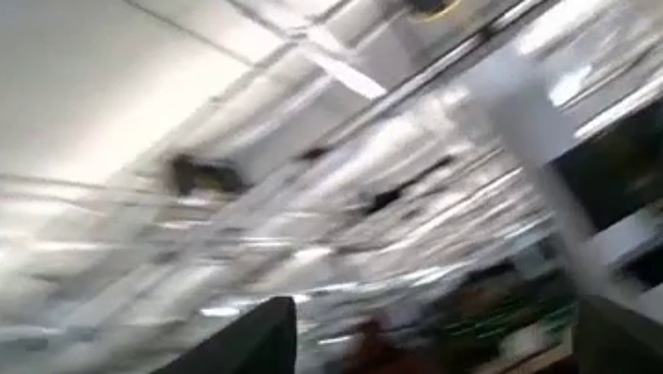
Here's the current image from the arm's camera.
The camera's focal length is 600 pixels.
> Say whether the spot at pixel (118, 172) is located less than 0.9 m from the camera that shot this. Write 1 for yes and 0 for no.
0
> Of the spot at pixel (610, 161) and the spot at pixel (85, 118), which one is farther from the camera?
the spot at pixel (610, 161)
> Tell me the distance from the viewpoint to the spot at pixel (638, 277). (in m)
around 2.44 m
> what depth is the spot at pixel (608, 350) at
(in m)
around 0.09 m
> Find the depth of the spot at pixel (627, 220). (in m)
around 2.31 m
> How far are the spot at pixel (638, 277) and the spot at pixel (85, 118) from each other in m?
around 2.23 m
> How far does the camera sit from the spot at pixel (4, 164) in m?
around 1.30 m
